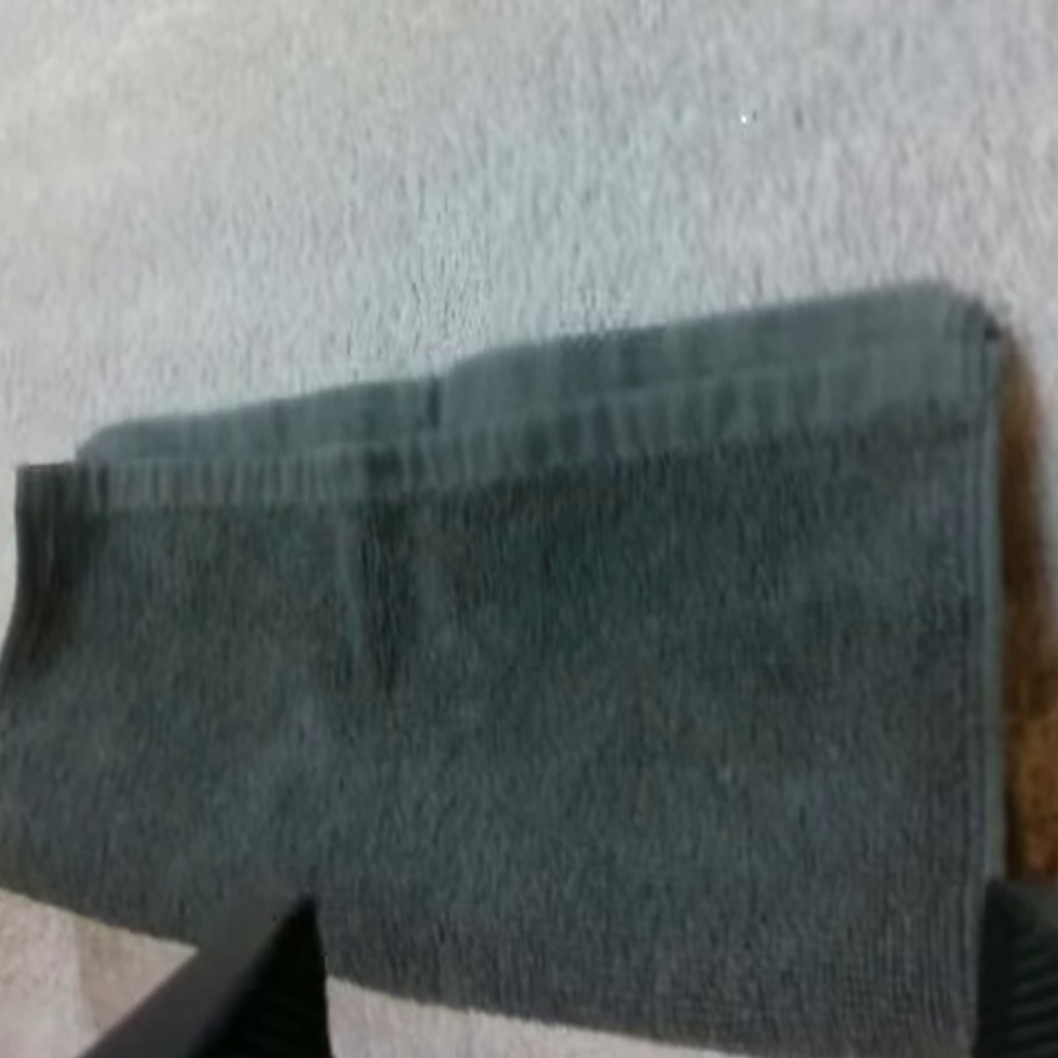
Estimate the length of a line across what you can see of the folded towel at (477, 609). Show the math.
Physical size ≈ 14.6 cm
Opposite edges: (476, 1008), (479, 358)
Apparent size = √((479 − 476)² + (1008 − 358)²) = 650 px
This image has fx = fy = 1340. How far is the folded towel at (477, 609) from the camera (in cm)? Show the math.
Distance = focal length × physical size / apparent size = 1340 × 14.6 / 650 = 30.1 cm
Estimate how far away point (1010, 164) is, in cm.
24.9
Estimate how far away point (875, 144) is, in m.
0.265
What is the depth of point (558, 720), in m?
0.287
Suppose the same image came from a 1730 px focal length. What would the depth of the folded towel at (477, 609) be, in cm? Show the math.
Distance = focal length × physical size / apparent size = 1730 × 14.6 / 650 = 38.9 cm
